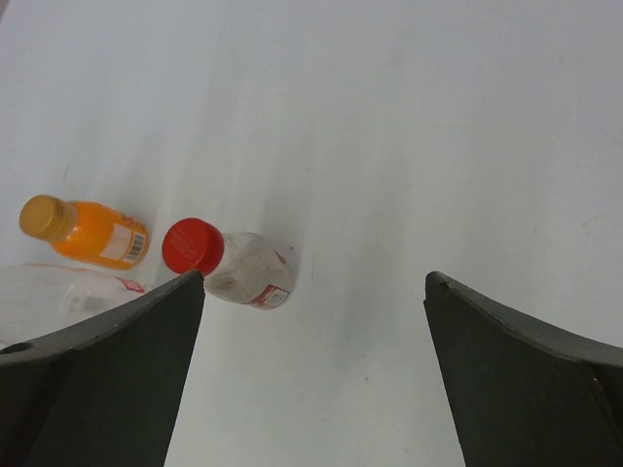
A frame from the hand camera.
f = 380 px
- Going left to right through the image, is the orange-filled bottle at (88, 233) the first of the orange-filled bottle at (88, 233) and the red cap at (193, 243) you would count?
- yes
- Of the red cap at (193, 243) or the orange-filled bottle at (88, 233), which one would someone be wrong to call the one on the left in this photo?
- the red cap
